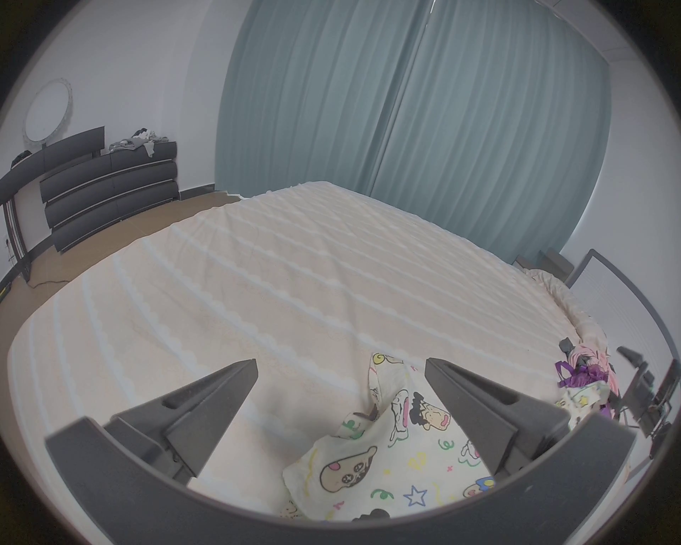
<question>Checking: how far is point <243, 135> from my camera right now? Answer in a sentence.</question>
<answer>Measured from the camera, point <243, 135> is 128.7 cm away.</answer>
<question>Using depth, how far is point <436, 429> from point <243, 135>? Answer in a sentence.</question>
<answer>The Euclidean distance from point <436, 429> to point <243, 135> measures 203.9 cm.</answer>
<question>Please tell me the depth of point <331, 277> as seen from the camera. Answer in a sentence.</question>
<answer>The z-distance from the camera to point <331, 277> is 33.7 cm.</answer>
